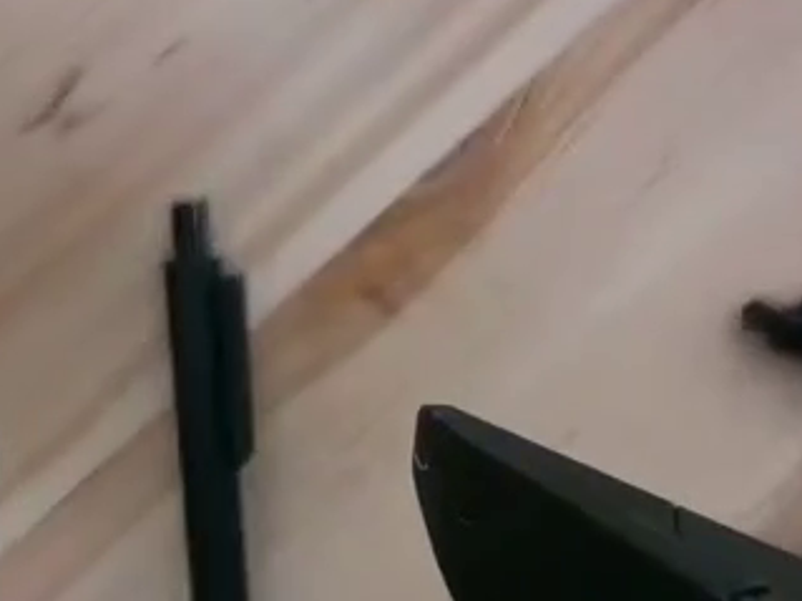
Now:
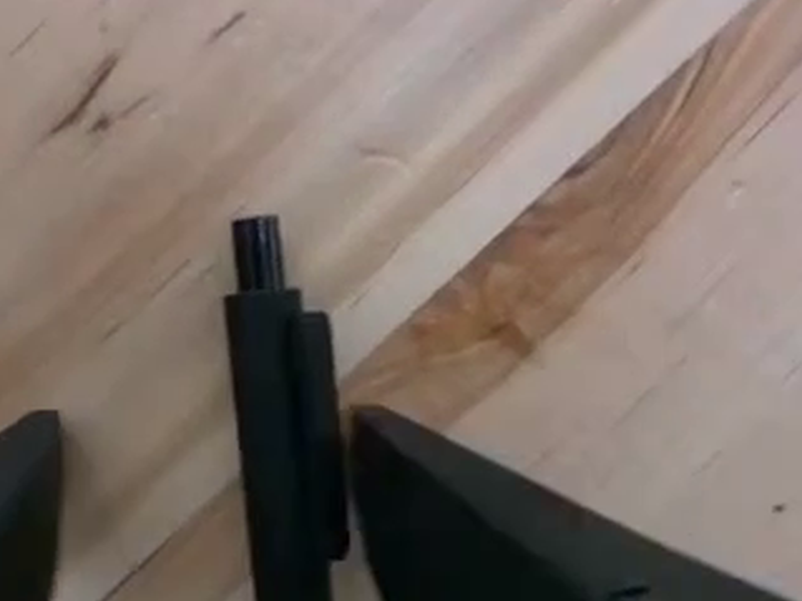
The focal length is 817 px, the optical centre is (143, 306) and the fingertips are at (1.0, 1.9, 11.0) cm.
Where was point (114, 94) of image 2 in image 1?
[79, 100]
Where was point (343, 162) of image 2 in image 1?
[258, 160]
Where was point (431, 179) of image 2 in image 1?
[325, 177]
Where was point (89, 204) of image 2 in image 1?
[56, 187]
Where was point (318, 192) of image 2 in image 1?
[239, 182]
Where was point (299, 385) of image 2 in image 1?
[220, 334]
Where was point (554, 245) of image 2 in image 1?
[414, 230]
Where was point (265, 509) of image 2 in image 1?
[192, 430]
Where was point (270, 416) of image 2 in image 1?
[197, 358]
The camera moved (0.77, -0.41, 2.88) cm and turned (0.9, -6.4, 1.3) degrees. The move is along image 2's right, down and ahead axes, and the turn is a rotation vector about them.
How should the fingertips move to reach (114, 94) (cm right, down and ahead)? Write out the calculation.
Match in image 1: (79, 100)
Lens distortion: small
With the camera's turn undone = (79, 100) rotated by (-0.9, 6.4, -1.3) degrees = (166, 115)
Shift in x = 166 - 114 = 52 px
Pixels from centre = 166 - 143 = 23 px
Depth = (focal length * move right - pixels from centre * move ahead) / shift = (817 * 0.77 - 23 * 2.88) / 52 = (629.09 - 66.24) / 52 = 562.85 / 52 = 10.8 cm
Right of the camera = (x - centre x) * depth / focal length = (114 - 143) * 10.8 / 817 = -0.4 cm
Down from the camera = (y - centre y) * depth / focal length = (94 - 306) * 10.8 / 817 = -2.8 cm
Offset = (right, down, depth) - fingertips = (-0.4, -2.8, 10.8) - (1.0, 1.9, 11.0) = (-1.4, -4.7, -0.2) cm
Between the fingers? no
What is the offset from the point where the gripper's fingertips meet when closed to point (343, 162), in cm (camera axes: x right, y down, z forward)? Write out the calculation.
Match in image 1: (258, 160)
Lens distortion: small
With the camera's turn undone = (258, 160) rotated by (-0.9, 6.4, -1.3) degrees = (349, 166)
Shift in x = 349 - 343 = 6 px, too small to triangulate
Estimated depth ~ 10.9 cm
Right of the camera = (x - centre x) * depth / focal length = (343 - 143) * 10.9 / 817 = 2.7 cm
Down from the camera = (y - centre y) * depth / focal length = (162 - 306) * 10.9 / 817 = -1.9 cm
Offset = (right, down, depth) - fingertips = (2.7, -1.9, 10.9) - (1.0, 1.9, 11.0) = (1.7, -3.8, -0.1) cm
Between the fingers? no
